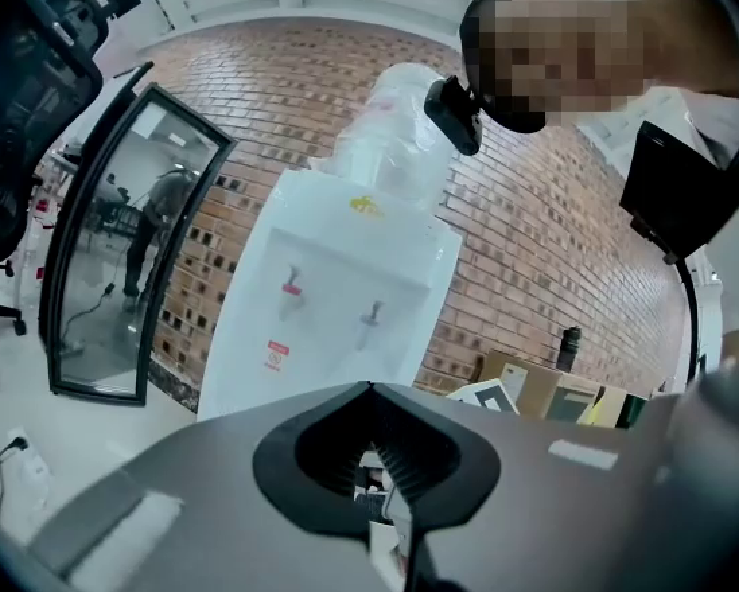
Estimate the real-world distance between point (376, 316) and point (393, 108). About 40.3 cm.
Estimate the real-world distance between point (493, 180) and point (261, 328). About 97.4 cm.
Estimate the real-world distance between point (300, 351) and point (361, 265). About 14.7 cm.
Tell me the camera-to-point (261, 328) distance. Depth: 26.4 cm.
